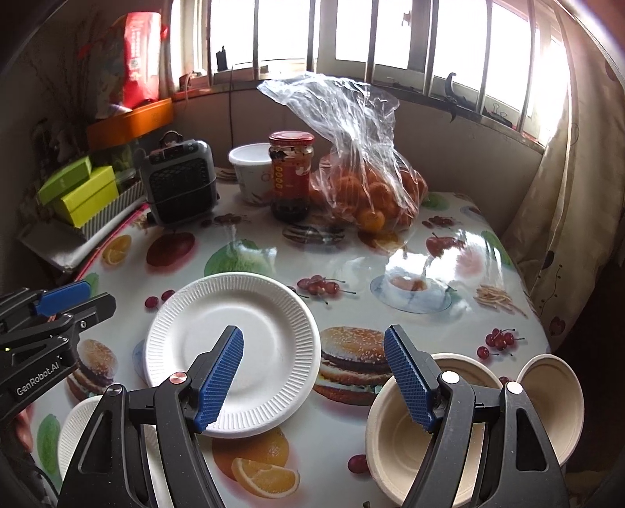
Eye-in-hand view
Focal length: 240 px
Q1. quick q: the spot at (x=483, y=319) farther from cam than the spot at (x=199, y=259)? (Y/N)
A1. N

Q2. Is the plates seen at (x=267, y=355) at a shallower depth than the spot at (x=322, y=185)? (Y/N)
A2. Y

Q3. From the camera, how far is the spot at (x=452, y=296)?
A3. 274 millimetres

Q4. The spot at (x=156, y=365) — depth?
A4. 180 millimetres

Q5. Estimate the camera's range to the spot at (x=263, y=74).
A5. 456 millimetres

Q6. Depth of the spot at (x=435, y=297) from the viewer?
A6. 274 millimetres

